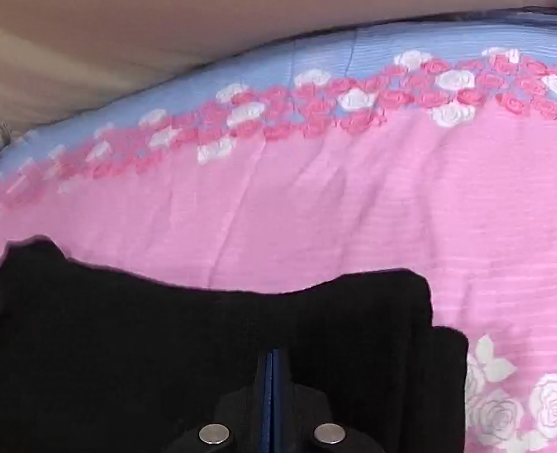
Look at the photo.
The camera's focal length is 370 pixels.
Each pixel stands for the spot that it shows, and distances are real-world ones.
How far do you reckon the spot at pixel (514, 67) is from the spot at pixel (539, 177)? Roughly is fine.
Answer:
About 16 centimetres.
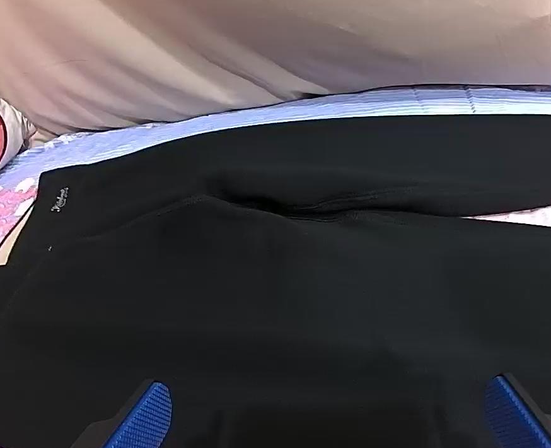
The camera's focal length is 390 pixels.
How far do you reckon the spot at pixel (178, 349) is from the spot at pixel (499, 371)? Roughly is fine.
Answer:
About 18 centimetres.
